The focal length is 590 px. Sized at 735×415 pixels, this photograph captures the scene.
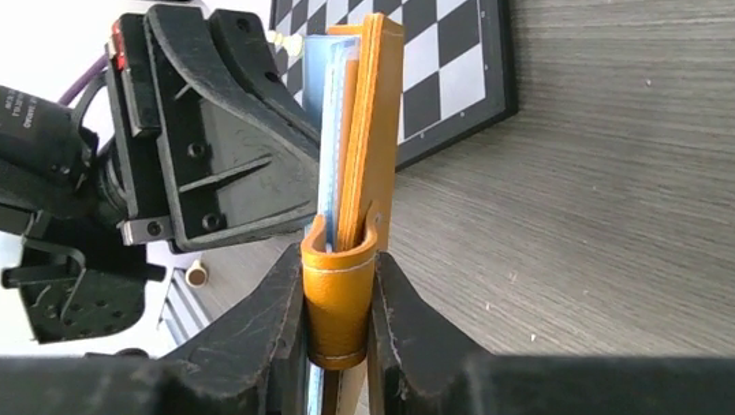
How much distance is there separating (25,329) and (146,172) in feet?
0.55

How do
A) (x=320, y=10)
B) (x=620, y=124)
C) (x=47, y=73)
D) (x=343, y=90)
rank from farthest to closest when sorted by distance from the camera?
(x=47, y=73), (x=320, y=10), (x=620, y=124), (x=343, y=90)

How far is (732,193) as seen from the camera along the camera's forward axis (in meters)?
0.23

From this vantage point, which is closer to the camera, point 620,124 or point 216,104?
point 216,104

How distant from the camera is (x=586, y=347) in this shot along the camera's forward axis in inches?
10.50

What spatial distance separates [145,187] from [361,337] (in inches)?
6.01

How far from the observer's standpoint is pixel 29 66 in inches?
25.43

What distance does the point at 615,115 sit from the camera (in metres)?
0.28

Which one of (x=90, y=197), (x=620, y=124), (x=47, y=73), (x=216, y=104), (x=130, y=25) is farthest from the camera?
(x=47, y=73)

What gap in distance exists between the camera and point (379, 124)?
0.12 metres

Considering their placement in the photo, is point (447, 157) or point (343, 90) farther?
point (447, 157)

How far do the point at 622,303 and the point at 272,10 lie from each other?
0.50 meters

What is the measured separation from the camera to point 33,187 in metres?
0.28

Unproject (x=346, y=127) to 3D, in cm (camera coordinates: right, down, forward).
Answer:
(-0.4, -1.6, 11.7)

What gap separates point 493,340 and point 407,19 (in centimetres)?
22.4

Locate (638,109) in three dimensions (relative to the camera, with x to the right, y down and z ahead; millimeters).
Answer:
(123, -44, 269)

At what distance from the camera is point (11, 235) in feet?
1.09

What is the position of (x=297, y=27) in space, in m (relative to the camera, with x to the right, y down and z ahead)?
(-0.068, -0.174, 0.566)

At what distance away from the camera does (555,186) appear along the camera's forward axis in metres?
0.30

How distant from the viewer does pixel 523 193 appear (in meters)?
0.32

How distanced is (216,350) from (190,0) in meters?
0.24

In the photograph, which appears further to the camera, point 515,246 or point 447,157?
point 447,157

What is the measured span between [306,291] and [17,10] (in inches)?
26.45
